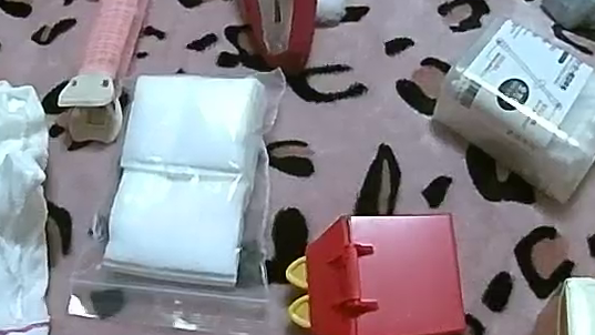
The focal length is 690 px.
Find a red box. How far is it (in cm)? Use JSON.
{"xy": [387, 282], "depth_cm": 25.7}
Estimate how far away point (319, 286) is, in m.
0.270
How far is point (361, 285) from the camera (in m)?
0.256
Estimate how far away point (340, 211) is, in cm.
30.6
